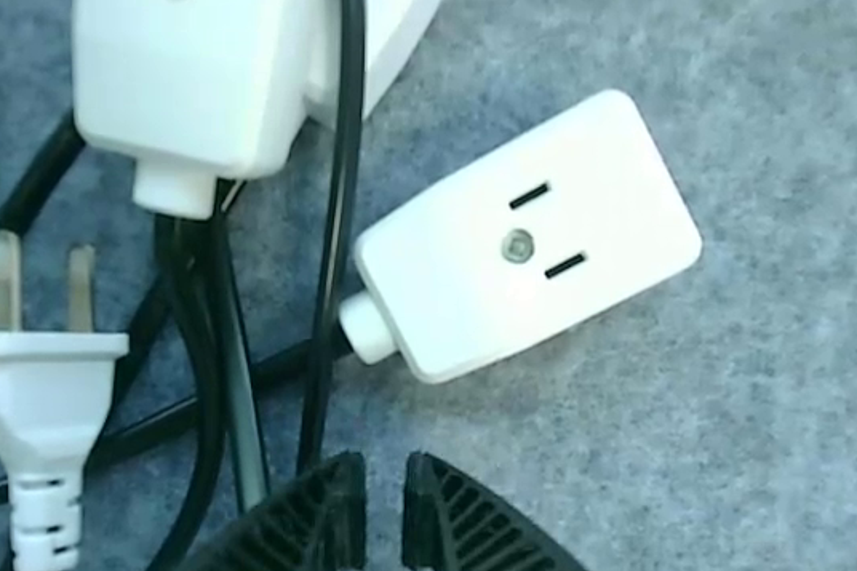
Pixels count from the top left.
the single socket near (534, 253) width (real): 1.2 in.
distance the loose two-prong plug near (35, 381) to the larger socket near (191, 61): 2.0 in.
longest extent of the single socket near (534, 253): 2.3 in.
